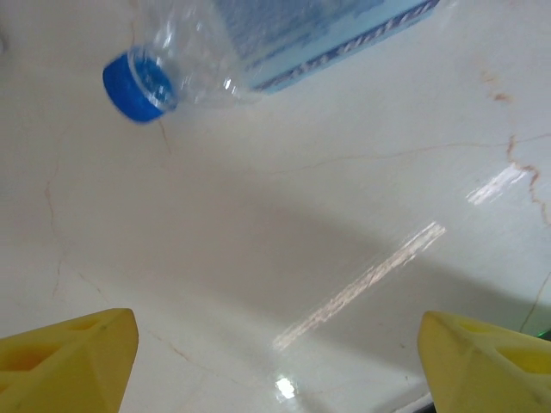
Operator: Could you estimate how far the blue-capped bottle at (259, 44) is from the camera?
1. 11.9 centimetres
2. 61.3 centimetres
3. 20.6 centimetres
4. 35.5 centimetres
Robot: 1
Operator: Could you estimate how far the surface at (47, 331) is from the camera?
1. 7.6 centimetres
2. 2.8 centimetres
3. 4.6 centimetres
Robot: 1
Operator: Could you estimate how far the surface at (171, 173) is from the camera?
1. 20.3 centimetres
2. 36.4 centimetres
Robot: 1
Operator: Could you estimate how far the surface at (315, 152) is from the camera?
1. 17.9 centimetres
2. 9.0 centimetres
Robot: 1
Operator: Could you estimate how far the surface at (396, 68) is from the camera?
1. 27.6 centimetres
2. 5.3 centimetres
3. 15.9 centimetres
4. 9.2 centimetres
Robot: 3
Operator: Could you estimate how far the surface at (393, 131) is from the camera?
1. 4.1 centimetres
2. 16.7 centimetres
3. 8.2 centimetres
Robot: 2
